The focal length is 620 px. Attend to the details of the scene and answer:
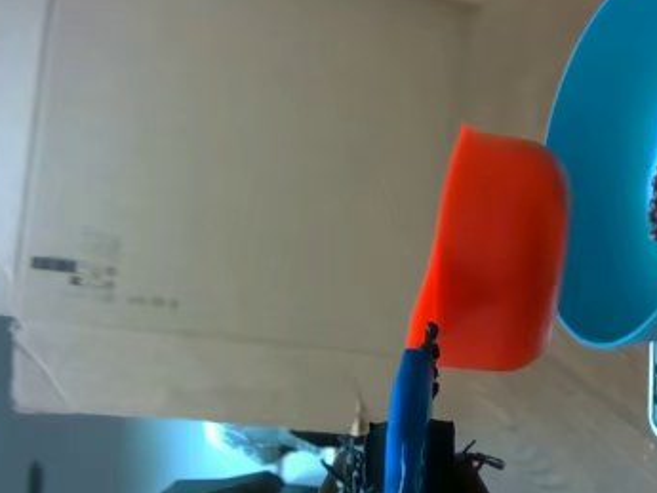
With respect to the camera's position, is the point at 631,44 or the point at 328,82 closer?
the point at 631,44

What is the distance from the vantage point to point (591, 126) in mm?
335

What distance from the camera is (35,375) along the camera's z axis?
1097mm

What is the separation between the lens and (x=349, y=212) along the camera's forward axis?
1.064 metres

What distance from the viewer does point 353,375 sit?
1110 mm

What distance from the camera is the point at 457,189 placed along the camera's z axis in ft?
0.444

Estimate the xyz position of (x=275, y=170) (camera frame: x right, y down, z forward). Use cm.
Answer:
(-8.3, -12.5, 104.9)

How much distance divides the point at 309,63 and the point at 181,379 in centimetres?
57.5

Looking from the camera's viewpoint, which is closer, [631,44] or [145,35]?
[631,44]

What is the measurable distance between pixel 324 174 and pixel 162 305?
0.347 metres

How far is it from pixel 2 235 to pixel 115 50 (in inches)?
13.29

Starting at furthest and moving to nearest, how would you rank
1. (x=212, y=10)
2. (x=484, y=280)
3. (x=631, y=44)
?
(x=212, y=10) > (x=631, y=44) > (x=484, y=280)

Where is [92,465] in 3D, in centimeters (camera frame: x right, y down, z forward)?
(-122.5, 115.9, 345.6)

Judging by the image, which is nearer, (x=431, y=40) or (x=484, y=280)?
(x=484, y=280)

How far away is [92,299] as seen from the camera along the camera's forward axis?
1077mm

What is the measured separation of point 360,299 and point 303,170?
0.243 m

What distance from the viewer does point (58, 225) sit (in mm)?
1053

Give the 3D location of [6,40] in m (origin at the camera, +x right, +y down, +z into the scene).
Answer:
(-0.472, -0.306, 1.010)

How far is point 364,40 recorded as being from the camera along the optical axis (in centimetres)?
102.0

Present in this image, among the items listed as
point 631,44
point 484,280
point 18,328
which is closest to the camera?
point 484,280

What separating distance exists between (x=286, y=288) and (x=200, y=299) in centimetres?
14.2

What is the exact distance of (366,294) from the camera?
1.087 meters

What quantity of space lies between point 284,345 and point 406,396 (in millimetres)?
1029
